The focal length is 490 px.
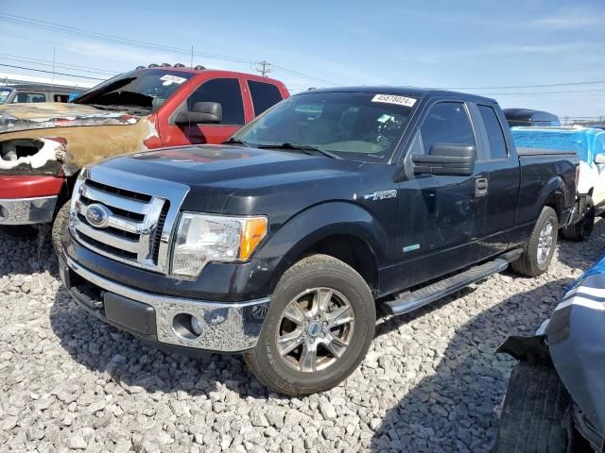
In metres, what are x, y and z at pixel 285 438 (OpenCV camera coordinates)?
(-0.09, 1.13, 2.64)

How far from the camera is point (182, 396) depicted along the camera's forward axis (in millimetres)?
2934

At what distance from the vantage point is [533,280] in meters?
5.41

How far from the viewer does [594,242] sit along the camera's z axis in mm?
7508

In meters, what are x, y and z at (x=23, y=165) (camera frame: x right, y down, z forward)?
(-2.29, -0.50, 4.06)

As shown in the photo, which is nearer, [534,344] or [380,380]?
[534,344]

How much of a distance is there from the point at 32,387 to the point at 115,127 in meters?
2.60

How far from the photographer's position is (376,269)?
320cm

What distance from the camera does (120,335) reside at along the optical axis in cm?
357

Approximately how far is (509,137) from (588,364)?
3.34 metres

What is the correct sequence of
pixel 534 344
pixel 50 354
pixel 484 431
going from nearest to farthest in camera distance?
pixel 534 344
pixel 484 431
pixel 50 354

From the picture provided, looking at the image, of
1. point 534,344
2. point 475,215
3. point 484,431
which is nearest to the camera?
point 534,344

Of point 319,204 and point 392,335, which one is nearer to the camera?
point 319,204

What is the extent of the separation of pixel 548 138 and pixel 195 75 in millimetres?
5522

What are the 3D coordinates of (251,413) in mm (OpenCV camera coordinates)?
(-287, 1063, 2801)

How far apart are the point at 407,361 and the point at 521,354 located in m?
1.22

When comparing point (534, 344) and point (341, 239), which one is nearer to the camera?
point (534, 344)

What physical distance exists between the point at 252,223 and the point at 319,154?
107 cm

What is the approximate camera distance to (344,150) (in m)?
3.45

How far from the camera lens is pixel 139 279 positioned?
8.39ft

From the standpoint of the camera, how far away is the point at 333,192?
9.31 ft

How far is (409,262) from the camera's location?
134 inches

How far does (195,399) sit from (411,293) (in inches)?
65.9
